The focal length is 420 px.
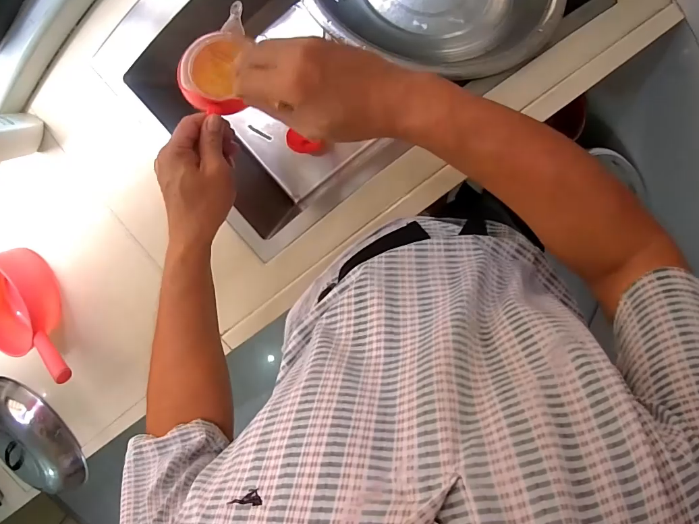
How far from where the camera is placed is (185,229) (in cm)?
36.0

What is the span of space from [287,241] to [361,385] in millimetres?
365

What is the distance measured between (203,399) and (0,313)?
2.127ft

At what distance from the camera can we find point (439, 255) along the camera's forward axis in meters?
0.356

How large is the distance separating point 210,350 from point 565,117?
1096 mm

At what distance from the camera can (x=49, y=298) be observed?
61.8 cm

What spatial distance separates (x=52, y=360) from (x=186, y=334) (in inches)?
16.10

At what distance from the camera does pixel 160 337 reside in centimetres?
37.5

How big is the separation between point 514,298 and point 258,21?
66.3 cm

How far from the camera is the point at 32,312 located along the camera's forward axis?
570 mm

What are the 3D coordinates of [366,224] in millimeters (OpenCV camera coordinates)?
(23, -51, 569)

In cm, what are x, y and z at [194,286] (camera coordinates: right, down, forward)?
(-14.6, 2.2, 37.3)

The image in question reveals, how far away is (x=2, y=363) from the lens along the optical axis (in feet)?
2.565

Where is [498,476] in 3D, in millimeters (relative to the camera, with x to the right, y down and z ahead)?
(72, 97, 166)

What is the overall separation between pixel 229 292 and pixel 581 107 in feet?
3.457

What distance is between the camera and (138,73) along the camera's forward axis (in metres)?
0.526

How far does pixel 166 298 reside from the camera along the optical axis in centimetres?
37.0

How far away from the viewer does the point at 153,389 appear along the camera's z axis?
372 mm
